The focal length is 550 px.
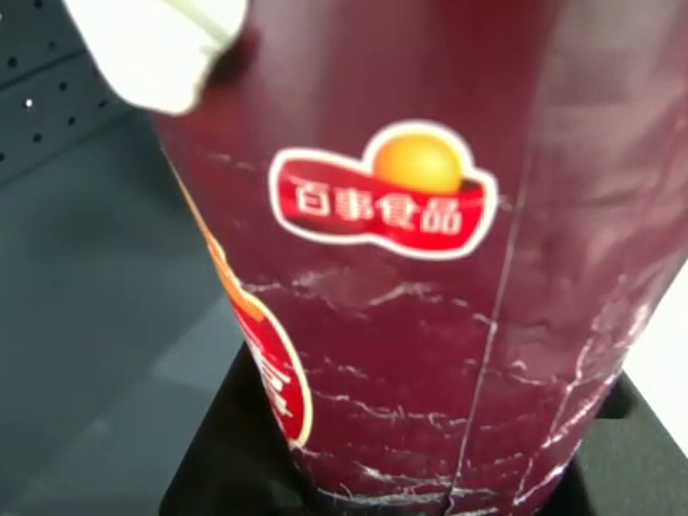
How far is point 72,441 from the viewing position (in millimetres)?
250

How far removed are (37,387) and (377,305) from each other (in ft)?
0.881

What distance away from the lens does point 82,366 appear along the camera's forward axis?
0.276 metres

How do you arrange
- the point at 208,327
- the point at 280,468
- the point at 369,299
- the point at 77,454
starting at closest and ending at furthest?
the point at 369,299 → the point at 280,468 → the point at 77,454 → the point at 208,327

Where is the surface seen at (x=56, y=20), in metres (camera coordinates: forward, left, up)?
(0.320, 0.161, 0.133)

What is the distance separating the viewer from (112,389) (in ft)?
0.884

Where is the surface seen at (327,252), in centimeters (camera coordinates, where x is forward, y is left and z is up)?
(4.7, 0.1, 0.0)

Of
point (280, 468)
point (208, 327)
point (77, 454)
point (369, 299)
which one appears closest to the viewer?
point (369, 299)

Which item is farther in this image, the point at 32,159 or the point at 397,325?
the point at 32,159

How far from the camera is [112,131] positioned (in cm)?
39.0

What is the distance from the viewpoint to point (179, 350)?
0.289m

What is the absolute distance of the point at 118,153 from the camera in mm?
378

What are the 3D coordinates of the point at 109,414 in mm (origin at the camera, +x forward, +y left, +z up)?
(261, 110, -74)

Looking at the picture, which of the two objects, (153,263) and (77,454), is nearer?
(77,454)

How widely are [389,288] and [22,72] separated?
0.342 meters

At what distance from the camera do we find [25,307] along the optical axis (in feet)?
0.959

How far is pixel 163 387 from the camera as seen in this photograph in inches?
10.74

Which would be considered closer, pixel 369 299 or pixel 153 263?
pixel 369 299

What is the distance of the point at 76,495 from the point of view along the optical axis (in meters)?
0.235

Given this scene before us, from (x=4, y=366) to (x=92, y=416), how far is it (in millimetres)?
52

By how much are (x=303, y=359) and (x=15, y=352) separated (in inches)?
10.68

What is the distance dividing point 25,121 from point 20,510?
0.219 m

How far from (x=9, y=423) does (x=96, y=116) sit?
21.1 cm
